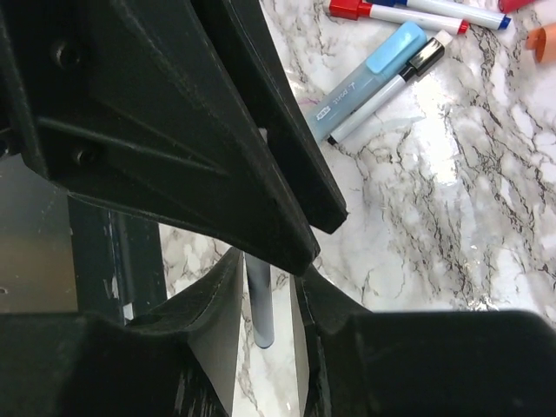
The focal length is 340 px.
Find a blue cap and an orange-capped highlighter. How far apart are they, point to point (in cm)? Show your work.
Blue cap: pixel (408, 39), depth ≈ 24.4 cm
Orange-capped highlighter: pixel (541, 39), depth ≈ 21.8 cm
Offset across the image ≈ 7.7 cm
Depth offset = 24.4 − 21.8 = 2.6 cm
Straight-line distance = √(offset across the image² + depth offset²) = √(7.7² + 2.6²) = 8.1 cm
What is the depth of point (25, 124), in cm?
8.6
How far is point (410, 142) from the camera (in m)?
0.257
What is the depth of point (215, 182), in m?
0.091
